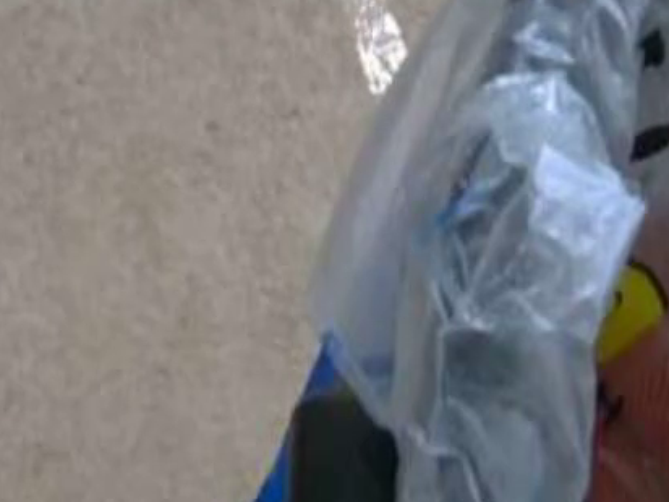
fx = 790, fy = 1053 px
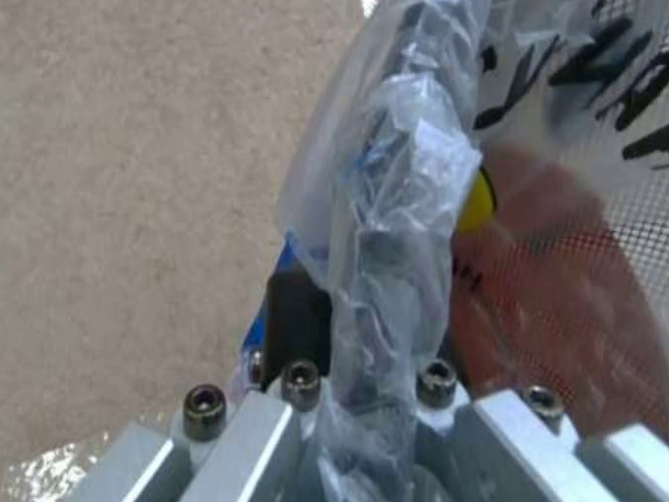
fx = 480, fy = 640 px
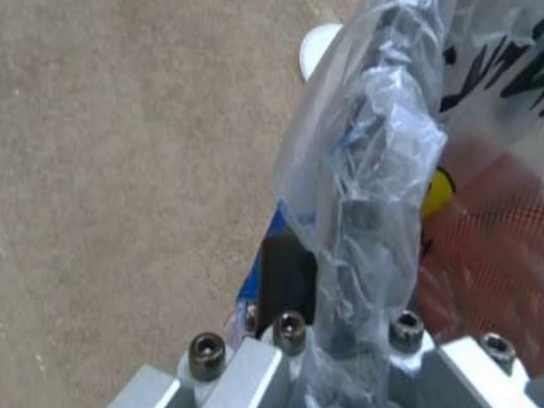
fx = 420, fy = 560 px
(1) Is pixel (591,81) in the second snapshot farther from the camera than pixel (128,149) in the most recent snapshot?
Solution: No
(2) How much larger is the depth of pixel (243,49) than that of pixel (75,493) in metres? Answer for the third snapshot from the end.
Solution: Roughly 0.173 meters
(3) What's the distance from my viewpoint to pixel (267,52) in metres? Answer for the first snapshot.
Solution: Roughly 0.626 meters
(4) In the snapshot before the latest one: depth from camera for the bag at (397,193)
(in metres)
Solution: Roughly 0.098 meters
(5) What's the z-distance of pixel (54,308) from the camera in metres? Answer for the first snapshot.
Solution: Roughly 0.489 meters
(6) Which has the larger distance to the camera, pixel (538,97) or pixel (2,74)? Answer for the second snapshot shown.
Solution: Pixel (2,74)
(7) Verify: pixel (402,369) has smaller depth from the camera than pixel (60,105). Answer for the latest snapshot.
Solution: Yes
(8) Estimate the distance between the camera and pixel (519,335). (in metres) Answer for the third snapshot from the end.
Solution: Roughly 0.097 meters
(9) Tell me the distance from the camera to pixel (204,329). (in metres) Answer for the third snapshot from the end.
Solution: Roughly 0.515 meters
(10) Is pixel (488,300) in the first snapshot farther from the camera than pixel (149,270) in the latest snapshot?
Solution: No
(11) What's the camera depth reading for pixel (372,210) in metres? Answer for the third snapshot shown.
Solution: Roughly 0.096 meters
